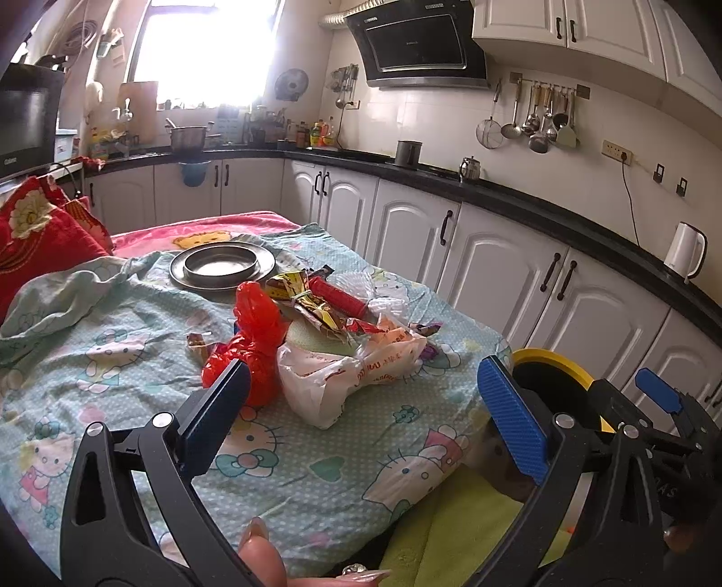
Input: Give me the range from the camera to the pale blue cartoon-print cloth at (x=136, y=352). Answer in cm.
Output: About 24.4 cm from the camera.
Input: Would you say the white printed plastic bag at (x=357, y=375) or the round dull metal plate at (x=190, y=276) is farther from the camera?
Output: The round dull metal plate is more distant.
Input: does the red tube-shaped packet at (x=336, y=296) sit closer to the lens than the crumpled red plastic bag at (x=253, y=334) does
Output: No.
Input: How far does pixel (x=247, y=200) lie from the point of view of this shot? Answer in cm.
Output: That's 157.4 cm.
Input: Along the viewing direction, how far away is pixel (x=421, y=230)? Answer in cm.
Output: About 102.9 cm.
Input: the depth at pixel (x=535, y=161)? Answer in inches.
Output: 42.0 in, roughly.
